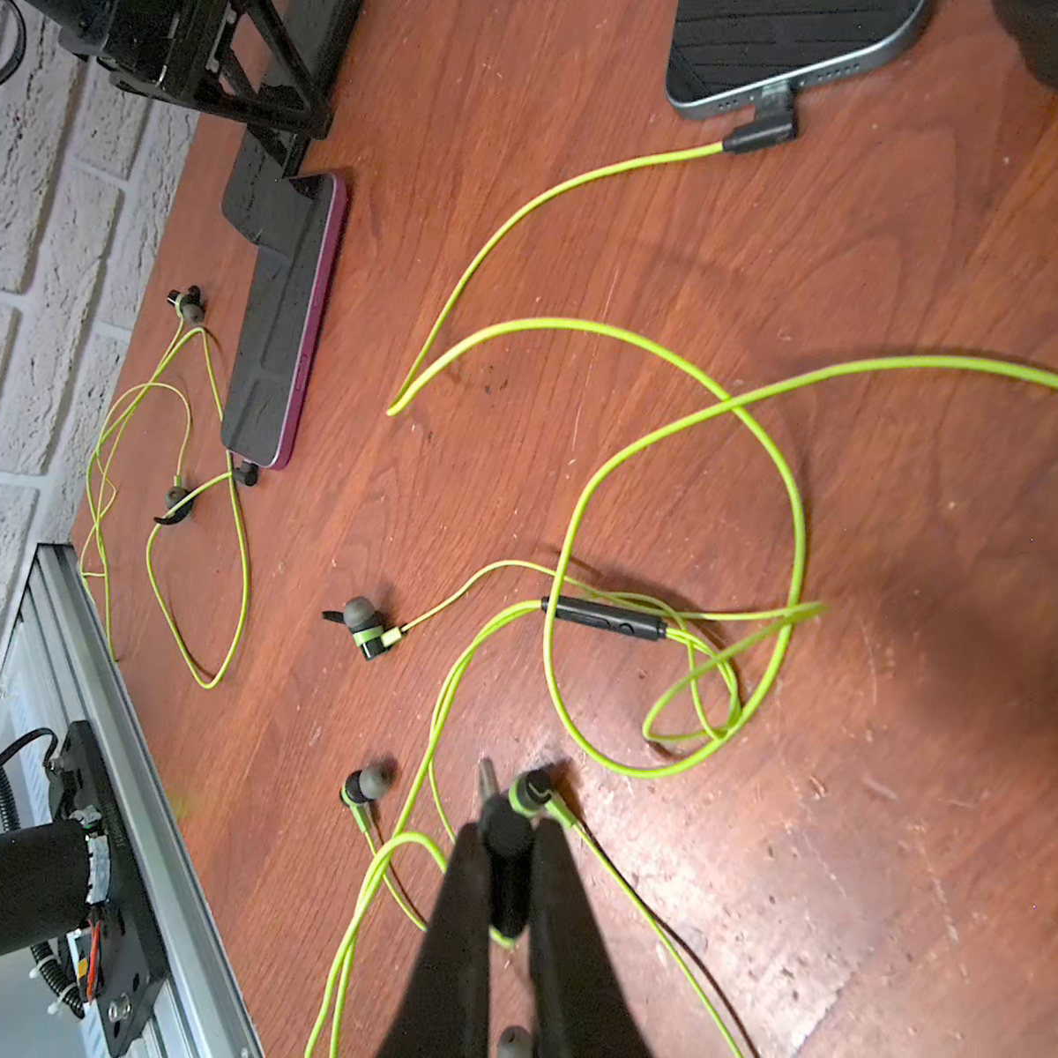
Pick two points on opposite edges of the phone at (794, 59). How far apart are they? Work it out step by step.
True span ≈ 6.2 cm
Edge pixels: (669, 59), (891, 59)
Span in the image = 891 − 669 = 222 px
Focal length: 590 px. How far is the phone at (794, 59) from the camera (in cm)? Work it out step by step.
Depth = focal length × true span ÷ span in the image = 590 × 6.2 ÷ 222 = 16.5 cm
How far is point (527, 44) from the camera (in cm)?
23.2
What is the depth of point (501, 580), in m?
0.210
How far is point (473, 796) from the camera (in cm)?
20.7
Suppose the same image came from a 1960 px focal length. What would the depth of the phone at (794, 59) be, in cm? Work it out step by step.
Depth = focal length × true span ÷ span in the image = 1960 × 6.2 ÷ 222 = 54.7 cm
